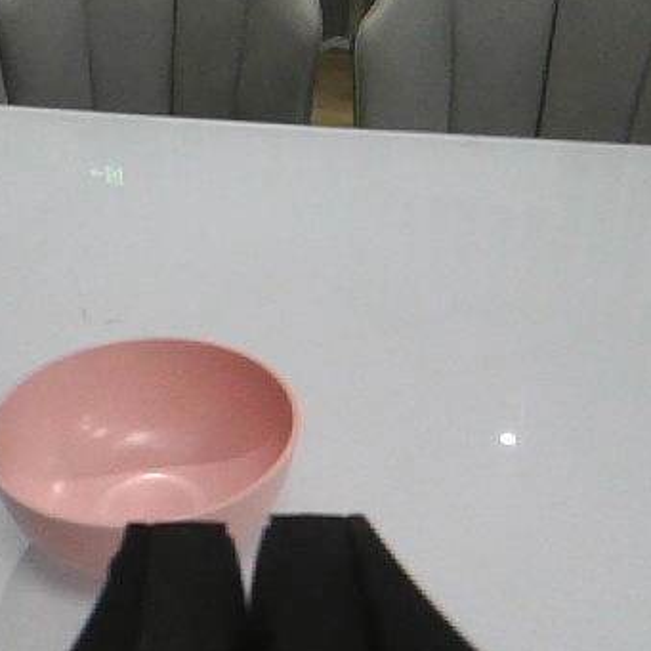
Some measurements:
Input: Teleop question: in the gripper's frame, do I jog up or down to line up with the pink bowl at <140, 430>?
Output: down
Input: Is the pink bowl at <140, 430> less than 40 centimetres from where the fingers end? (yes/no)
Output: yes
